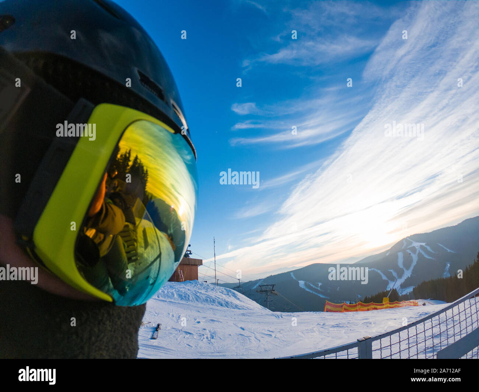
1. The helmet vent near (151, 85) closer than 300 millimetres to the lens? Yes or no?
yes
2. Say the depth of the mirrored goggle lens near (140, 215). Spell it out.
one hundred ninety-eight millimetres
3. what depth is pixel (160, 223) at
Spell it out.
two hundred four millimetres
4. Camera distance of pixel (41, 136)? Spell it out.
one hundred eighty-nine millimetres
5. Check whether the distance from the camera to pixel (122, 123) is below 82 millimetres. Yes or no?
no
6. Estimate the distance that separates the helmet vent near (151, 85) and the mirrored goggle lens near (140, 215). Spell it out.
eighty-nine millimetres
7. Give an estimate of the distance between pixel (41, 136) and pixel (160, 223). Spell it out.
ninety-two millimetres
